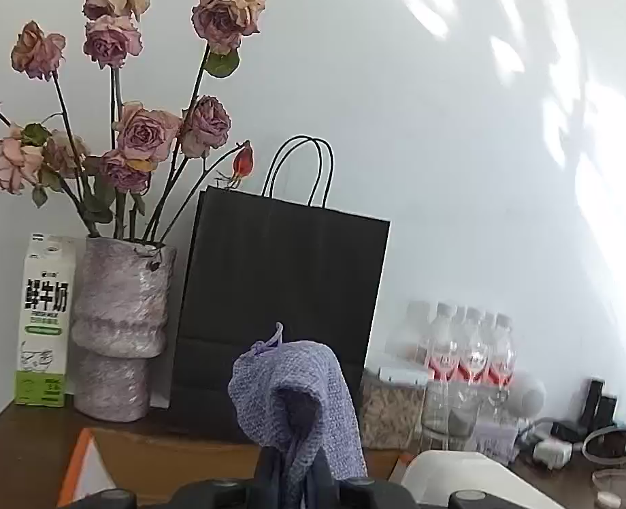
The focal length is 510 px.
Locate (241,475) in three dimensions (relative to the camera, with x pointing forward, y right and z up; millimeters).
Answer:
(457, -69, -212)

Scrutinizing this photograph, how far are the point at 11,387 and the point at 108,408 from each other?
209 mm

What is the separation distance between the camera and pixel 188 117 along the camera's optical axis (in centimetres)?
55.8

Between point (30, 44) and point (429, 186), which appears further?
point (429, 186)

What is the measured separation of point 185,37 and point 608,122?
831 mm

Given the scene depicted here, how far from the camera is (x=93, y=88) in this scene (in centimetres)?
69.6

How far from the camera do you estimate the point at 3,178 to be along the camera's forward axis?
0.474 meters

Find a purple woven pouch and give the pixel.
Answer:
[297, 409]

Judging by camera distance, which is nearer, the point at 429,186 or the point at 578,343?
the point at 429,186

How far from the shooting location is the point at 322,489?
10.3 centimetres

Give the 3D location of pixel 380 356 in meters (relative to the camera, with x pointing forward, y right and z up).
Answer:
(0.796, 0.109, -0.160)

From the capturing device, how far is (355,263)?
2.231 feet

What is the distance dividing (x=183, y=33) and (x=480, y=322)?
2.198 ft

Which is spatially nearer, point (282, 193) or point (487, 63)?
point (282, 193)

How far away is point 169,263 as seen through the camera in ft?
2.143

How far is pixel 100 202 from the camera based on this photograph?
0.612 metres

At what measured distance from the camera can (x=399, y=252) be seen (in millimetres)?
813

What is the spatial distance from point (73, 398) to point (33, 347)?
108 mm
